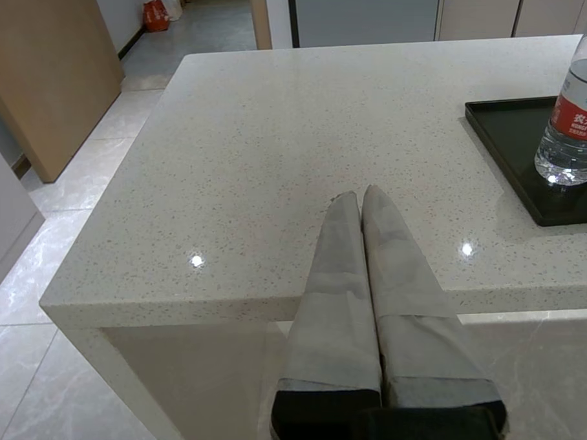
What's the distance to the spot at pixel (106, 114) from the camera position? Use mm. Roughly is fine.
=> 2179
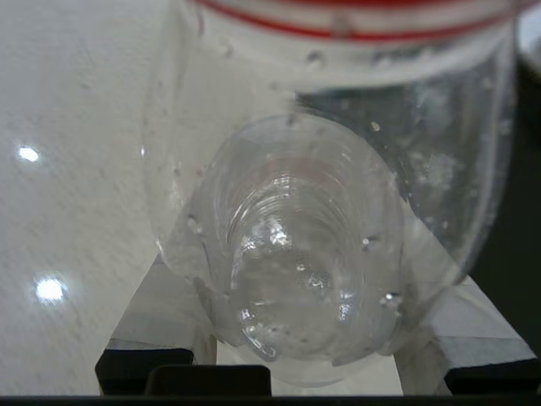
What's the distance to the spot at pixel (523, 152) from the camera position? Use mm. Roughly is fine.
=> 247
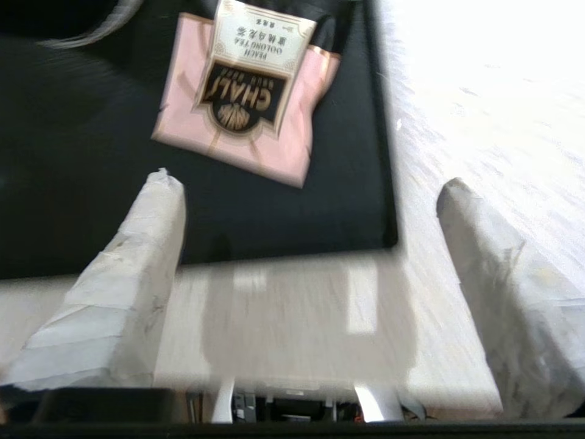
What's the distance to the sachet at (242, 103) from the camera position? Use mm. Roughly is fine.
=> 205
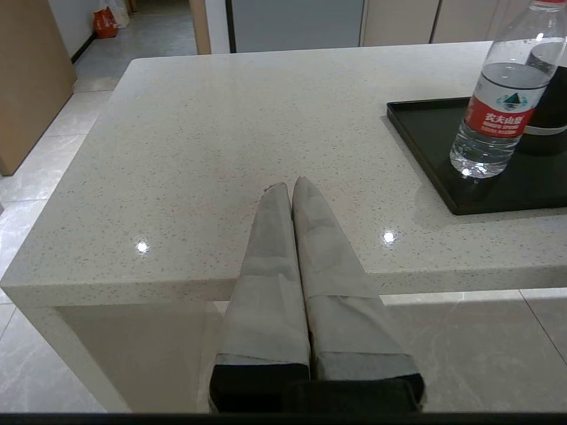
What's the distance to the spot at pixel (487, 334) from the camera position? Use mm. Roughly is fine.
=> 1104
